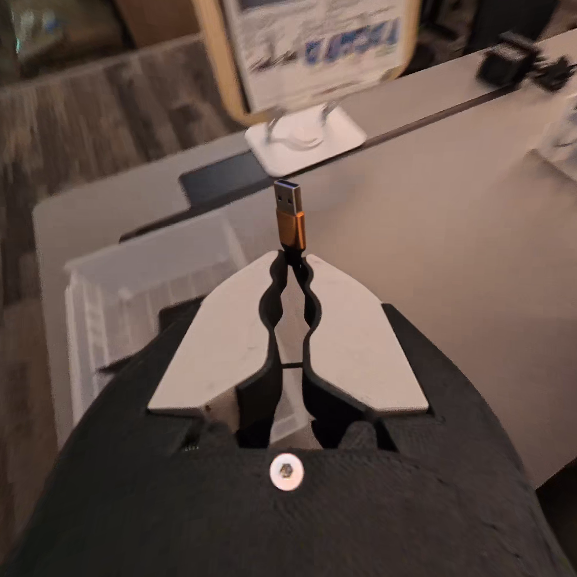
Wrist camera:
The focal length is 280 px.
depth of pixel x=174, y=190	55.0 cm
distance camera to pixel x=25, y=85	201.7 cm
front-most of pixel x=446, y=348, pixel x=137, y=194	pixel x=446, y=348
